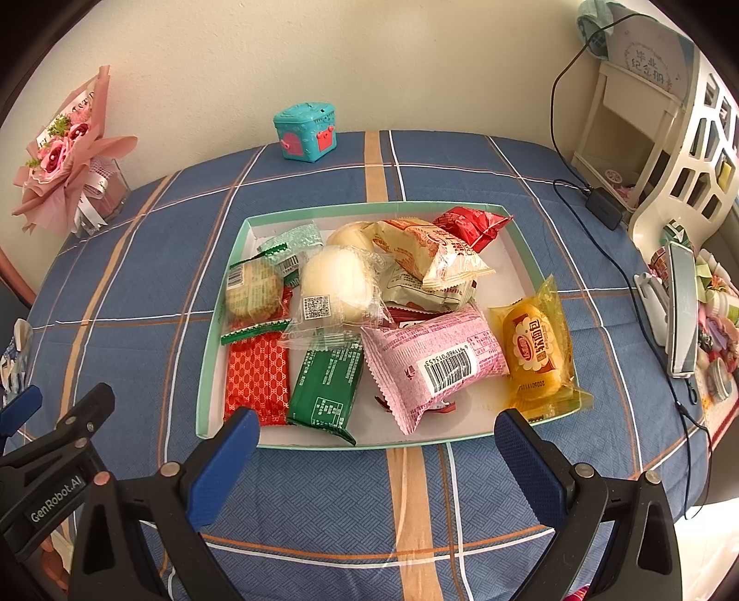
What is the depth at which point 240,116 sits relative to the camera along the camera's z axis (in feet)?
1.343

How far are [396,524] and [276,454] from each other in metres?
0.100

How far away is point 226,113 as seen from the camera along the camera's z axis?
396 millimetres

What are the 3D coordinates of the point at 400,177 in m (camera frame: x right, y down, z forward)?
(0.036, -0.200, 0.345)

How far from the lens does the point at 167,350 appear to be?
9.17 inches

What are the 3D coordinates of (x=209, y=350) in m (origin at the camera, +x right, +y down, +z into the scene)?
(-0.134, 0.020, 0.203)

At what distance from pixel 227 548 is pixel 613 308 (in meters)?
0.445

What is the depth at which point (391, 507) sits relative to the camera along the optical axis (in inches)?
6.60

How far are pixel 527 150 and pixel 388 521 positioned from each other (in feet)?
2.059

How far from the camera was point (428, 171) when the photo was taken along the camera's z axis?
355 mm

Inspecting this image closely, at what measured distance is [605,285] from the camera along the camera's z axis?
0.854 feet

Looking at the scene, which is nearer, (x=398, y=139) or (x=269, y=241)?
(x=269, y=241)

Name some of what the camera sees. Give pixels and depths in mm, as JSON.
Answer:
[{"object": "blue checked tablecloth", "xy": [324, 499], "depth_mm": 170}, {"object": "shallow tray", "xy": [209, 370], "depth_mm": 200}]

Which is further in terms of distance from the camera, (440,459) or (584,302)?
(584,302)

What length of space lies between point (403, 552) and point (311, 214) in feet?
1.041

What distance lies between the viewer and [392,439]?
0.633 ft

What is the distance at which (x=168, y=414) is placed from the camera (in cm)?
20.1

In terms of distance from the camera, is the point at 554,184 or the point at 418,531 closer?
the point at 418,531
